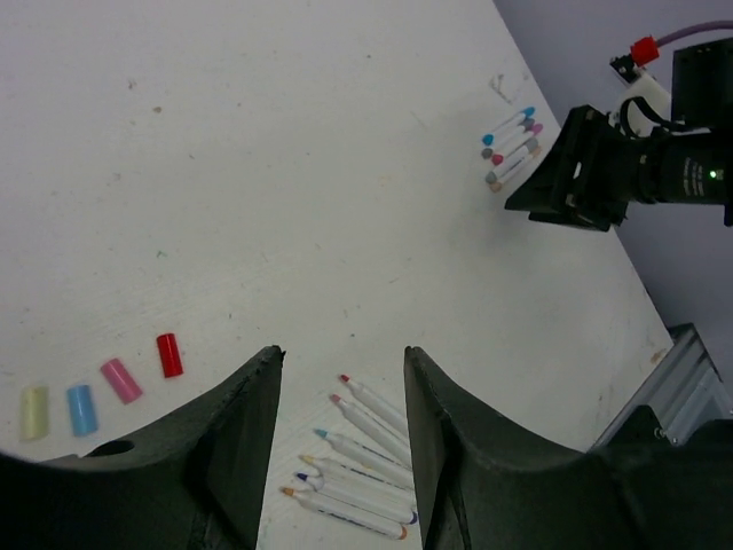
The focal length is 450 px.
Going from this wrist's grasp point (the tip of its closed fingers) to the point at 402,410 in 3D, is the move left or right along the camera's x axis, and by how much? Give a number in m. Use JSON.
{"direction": "right", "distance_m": 0.034}

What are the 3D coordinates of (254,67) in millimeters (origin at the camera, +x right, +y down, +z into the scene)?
(-113, -202, 423)

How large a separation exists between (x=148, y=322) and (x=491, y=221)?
14.93 inches

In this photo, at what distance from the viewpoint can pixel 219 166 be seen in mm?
379

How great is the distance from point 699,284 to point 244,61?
672mm

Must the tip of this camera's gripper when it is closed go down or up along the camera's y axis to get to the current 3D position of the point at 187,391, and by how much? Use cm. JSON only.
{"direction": "down", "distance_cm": 5.7}

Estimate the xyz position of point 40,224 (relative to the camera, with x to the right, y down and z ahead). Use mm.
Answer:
(-229, -38, 304)

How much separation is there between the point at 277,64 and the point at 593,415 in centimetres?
52.3

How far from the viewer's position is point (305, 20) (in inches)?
18.46

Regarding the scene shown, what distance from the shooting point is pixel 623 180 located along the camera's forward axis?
1.275ft

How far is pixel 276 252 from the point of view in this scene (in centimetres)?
38.4

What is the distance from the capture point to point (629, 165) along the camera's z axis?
0.382 m

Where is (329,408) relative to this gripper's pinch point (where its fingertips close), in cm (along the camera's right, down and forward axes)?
(-2.9, 8.3, 22.2)

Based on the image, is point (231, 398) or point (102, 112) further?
point (102, 112)

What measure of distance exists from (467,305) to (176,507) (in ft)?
1.409

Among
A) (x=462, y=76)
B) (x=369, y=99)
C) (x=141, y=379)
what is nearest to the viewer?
(x=141, y=379)

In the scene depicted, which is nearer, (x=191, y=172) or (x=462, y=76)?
(x=191, y=172)

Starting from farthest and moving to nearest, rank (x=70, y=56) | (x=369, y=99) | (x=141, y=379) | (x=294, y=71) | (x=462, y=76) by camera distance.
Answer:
(x=462, y=76) → (x=369, y=99) → (x=294, y=71) → (x=70, y=56) → (x=141, y=379)

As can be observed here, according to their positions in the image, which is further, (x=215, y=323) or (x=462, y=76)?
(x=462, y=76)

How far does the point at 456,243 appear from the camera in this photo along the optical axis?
1.607 feet

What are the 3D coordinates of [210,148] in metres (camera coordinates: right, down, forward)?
(-0.139, -0.111, 0.379)

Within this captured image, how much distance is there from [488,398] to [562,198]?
20.9cm

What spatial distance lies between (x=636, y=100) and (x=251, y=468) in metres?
0.431

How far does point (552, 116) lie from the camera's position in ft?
2.145

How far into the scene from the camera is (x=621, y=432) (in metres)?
0.531

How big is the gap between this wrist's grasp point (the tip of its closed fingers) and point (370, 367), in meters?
0.256

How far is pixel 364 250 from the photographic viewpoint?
42.9cm
